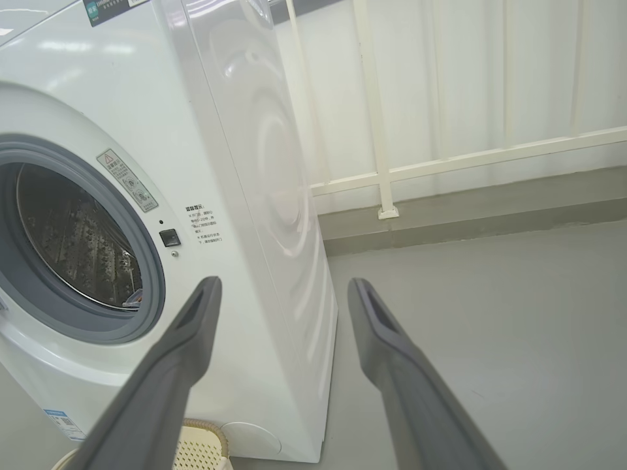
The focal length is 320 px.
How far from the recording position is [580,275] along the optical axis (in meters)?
0.873

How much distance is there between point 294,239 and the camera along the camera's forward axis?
0.578 meters

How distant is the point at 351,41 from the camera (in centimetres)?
113.5

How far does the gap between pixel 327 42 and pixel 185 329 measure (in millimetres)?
1261

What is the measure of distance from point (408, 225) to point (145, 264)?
3.232 feet

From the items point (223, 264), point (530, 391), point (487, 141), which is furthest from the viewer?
point (487, 141)

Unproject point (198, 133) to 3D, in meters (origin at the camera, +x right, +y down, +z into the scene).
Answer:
(-0.112, -0.099, 0.312)

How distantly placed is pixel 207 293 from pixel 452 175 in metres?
1.399

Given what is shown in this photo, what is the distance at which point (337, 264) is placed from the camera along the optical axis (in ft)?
3.955

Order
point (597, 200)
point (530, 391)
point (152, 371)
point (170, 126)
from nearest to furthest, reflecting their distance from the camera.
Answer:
1. point (152, 371)
2. point (170, 126)
3. point (530, 391)
4. point (597, 200)

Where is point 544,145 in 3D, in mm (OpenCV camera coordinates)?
(771, -296, 1175)

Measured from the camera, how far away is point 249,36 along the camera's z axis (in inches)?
18.91

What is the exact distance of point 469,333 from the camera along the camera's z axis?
76.9 centimetres

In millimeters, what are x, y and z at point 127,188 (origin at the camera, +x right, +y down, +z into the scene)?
(-222, -56, 366)

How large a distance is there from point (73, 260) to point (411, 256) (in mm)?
996

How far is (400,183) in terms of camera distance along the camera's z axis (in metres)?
1.374

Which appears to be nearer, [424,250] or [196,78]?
[196,78]

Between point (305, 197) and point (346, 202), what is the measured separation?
0.690 m

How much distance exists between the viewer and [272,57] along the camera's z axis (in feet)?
1.943

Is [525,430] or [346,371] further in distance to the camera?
[346,371]

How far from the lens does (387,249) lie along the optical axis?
1232 mm

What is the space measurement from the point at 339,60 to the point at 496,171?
2.363 ft

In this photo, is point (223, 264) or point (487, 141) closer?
point (223, 264)
